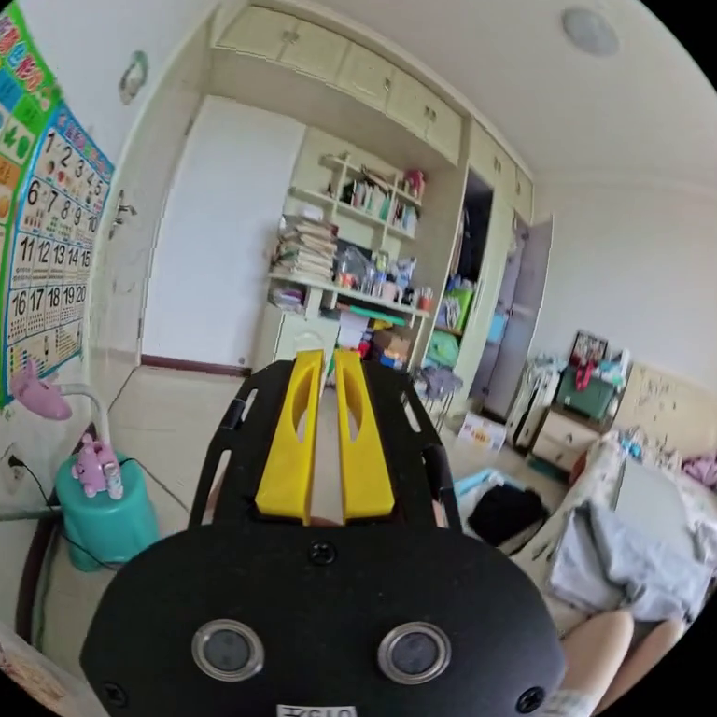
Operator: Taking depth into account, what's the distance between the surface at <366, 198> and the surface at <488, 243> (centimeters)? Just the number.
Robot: 136.6
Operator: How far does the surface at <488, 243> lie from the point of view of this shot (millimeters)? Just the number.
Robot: 2456
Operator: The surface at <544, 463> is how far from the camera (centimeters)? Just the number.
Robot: 197.0
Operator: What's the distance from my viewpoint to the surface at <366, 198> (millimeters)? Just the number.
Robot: 2330
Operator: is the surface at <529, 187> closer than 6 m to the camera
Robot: Yes.
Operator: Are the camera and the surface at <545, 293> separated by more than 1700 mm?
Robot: Yes.
